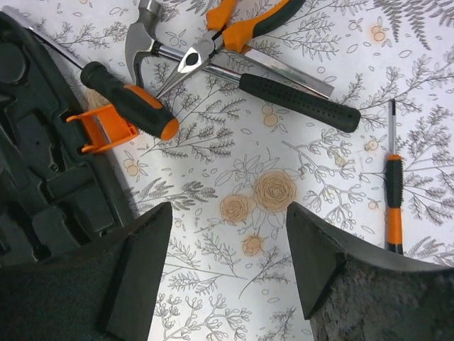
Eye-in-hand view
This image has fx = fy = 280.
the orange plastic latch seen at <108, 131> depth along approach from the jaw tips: 11.2 centimetres.
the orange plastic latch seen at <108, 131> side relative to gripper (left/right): Left.
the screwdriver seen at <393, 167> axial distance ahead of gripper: 7.8 centimetres.
